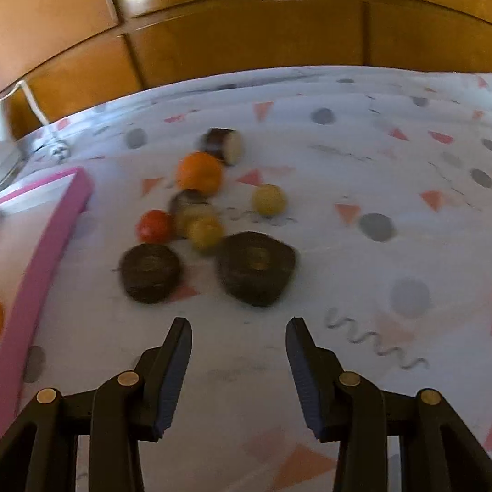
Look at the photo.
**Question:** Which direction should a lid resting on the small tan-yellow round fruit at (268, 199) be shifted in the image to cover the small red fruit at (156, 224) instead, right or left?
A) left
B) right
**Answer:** A

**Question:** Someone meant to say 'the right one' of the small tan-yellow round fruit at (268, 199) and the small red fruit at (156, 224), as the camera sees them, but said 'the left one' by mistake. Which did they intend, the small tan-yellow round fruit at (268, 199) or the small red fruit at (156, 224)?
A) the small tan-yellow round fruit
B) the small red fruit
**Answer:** A

